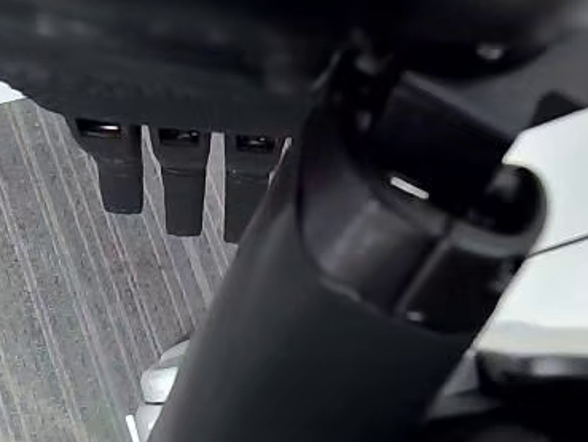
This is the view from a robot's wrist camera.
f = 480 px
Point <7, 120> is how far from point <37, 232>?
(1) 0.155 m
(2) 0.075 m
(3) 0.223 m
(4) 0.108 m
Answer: 1
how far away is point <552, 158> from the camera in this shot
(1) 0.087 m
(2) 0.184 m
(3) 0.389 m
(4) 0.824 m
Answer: 3
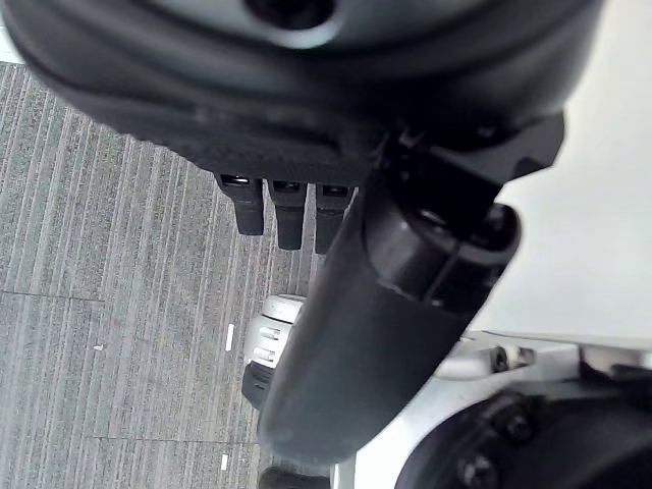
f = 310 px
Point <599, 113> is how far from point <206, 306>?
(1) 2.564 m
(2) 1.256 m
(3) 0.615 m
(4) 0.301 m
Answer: 3
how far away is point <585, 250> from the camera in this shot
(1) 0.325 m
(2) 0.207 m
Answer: 1
